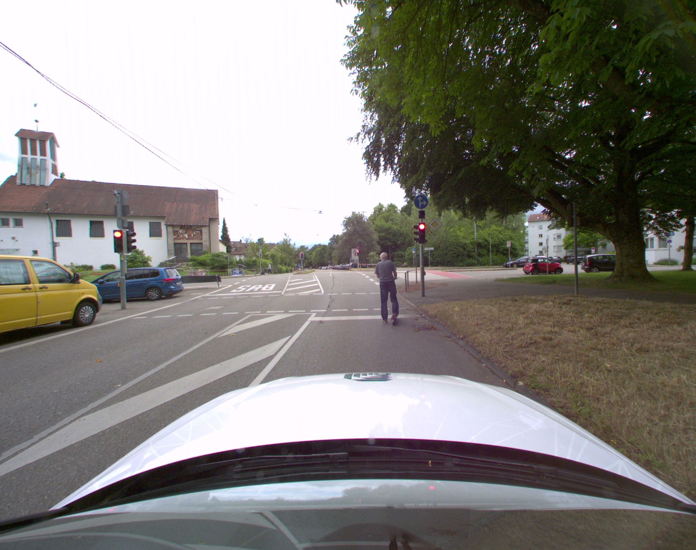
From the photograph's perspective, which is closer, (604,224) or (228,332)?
(228,332)

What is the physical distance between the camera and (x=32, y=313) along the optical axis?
276 inches

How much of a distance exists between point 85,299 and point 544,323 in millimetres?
11393

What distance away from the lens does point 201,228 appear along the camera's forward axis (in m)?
44.1

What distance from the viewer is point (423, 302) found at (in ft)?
33.8

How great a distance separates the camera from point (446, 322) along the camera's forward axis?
21.2 feet

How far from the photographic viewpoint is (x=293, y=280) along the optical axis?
957 inches

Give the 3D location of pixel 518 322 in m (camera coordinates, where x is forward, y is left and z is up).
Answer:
(5.32, -3.24, -0.89)

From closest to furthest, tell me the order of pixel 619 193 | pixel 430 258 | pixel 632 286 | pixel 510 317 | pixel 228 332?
pixel 510 317, pixel 228 332, pixel 632 286, pixel 619 193, pixel 430 258

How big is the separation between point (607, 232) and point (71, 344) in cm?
1787

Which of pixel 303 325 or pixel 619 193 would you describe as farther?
pixel 619 193

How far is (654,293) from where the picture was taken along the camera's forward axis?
28.0ft

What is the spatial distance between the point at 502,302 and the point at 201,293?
1560cm

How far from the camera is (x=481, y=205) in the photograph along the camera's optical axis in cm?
1669

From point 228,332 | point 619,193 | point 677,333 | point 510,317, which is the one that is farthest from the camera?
point 619,193

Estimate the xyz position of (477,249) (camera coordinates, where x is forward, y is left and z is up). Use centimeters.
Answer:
(4190, -1949, 382)

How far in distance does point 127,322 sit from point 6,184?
51.9 m

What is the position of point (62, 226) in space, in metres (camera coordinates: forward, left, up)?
(39.76, 37.33, 6.39)

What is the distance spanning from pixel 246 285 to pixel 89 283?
1234 cm

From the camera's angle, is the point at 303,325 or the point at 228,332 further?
the point at 303,325

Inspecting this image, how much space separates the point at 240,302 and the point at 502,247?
40.4 m

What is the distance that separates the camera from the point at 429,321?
7.33 meters

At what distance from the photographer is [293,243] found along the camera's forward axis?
6218cm
